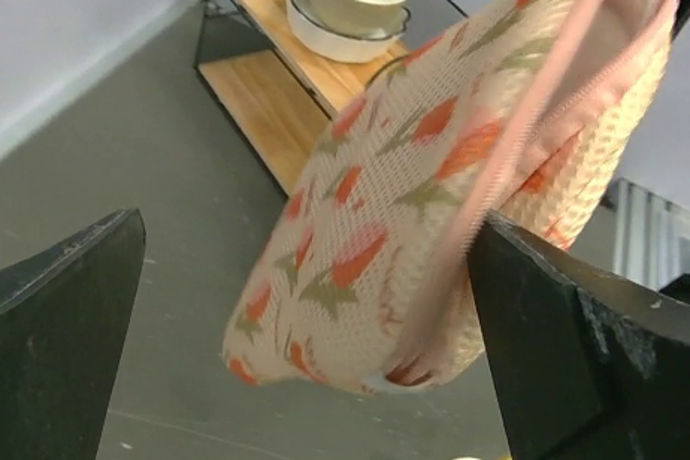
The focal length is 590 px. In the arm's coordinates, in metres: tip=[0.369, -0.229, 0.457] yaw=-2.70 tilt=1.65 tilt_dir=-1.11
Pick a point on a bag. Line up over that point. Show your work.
Bag: pixel (510, 115)
Spot straight below the gripper: below the picture
Offset right in the picture ≈ 0.044 m
Offset up in the picture ≈ 0.010 m
Picture right, in the arm's axes = (cos(yaw), sin(yaw)) = (cos(-2.70), sin(-2.70)) = (-0.904, -0.427)
Picture up, in the arm's axes = (-sin(yaw), cos(yaw)) = (0.427, -0.904)
Move = offset right × picture right + offset up × picture up = 0.044 × (-0.904, -0.427) + 0.010 × (0.427, -0.904) = (-0.036, -0.028) m
Target = tip + move = (0.369, -0.229) + (-0.036, -0.028) = (0.333, -0.257) m
Length of the move = √((-0.036)² + (-0.028)²) = 0.046 m
Lined up before moving (within 0.02 m)? 0.046 ≥ 0.02, so no
